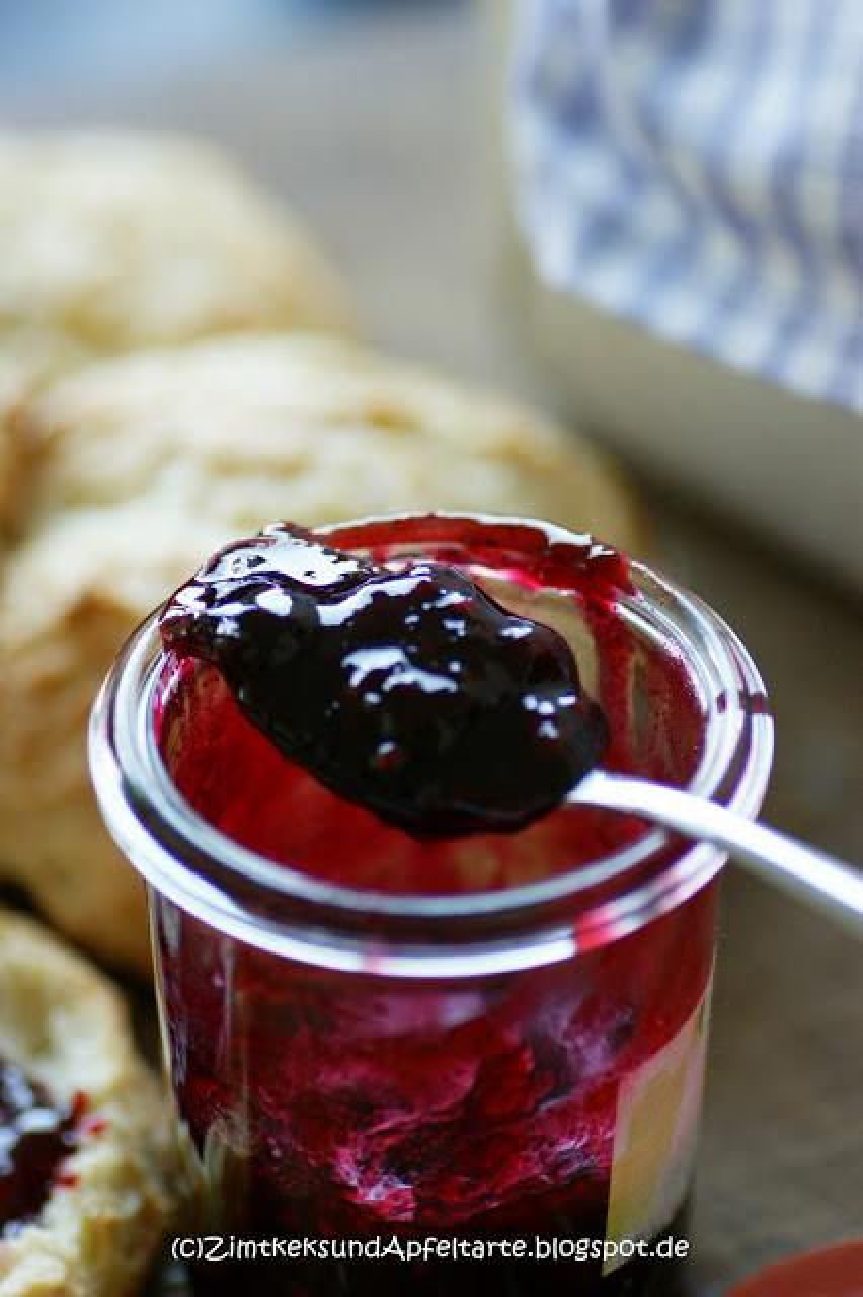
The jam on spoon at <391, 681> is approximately 2.5 centimeters in width.
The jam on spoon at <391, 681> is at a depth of 28.6 centimeters.
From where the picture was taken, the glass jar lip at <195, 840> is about 28.1 centimeters away.
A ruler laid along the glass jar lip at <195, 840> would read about 6.6 centimeters.
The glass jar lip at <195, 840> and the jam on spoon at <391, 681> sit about 2.5 centimeters from each other.
